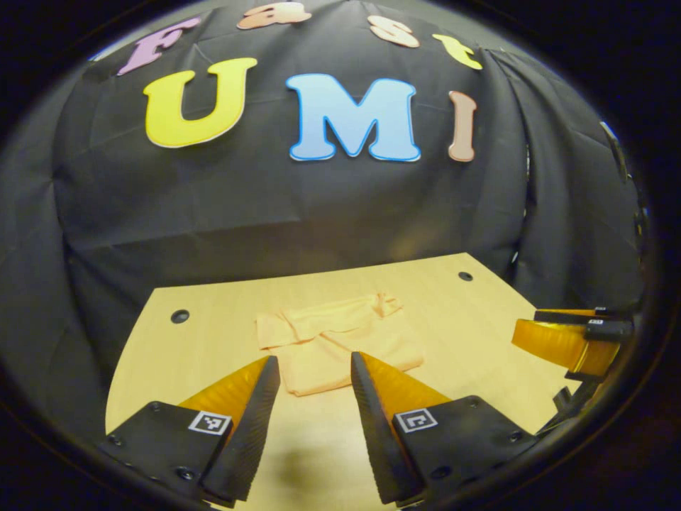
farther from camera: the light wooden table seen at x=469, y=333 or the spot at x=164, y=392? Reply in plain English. Of the light wooden table seen at x=469, y=333 and the spot at x=164, y=392, the more remote from the camera is the light wooden table seen at x=469, y=333.
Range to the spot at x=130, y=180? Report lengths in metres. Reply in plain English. The spot at x=130, y=180 appears at a camera distance of 0.423 m.
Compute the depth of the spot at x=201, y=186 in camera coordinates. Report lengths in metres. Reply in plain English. The spot at x=201, y=186 has a depth from the camera of 0.520 m.
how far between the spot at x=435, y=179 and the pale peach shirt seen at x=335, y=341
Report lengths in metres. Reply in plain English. A straight line from the spot at x=435, y=179 to the pale peach shirt seen at x=335, y=341 would be 0.656 m long.
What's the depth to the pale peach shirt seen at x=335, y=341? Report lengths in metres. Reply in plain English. The pale peach shirt seen at x=335, y=341 has a depth from the camera of 0.467 m.
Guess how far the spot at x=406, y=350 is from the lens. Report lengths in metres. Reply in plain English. The distance from the camera to the spot at x=406, y=350 is 0.440 m.
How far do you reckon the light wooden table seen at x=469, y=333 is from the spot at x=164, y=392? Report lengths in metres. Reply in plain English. Taking depth into account, the light wooden table seen at x=469, y=333 and the spot at x=164, y=392 are 0.718 m apart.
